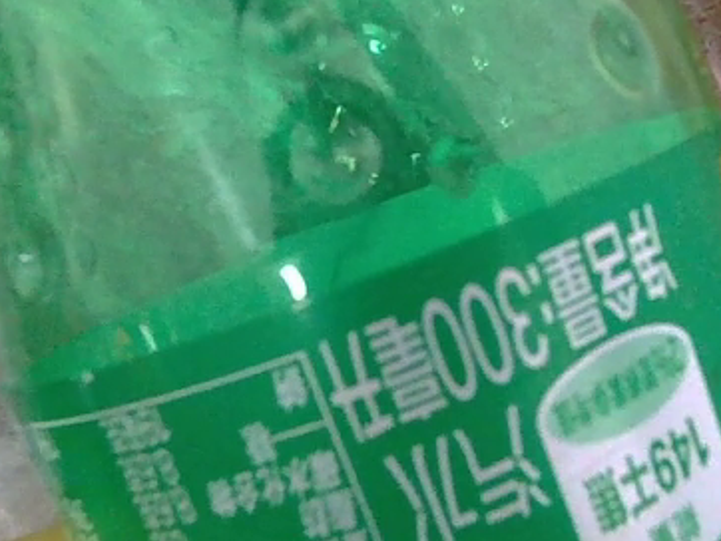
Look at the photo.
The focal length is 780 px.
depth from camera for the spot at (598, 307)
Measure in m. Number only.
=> 0.049
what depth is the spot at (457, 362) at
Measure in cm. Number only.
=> 4.8
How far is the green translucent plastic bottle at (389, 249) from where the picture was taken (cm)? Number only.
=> 4.9
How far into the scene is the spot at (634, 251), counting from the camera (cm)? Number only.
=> 4.9
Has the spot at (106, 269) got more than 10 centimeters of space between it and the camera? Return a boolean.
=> False
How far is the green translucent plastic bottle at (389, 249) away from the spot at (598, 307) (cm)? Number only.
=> 1.4
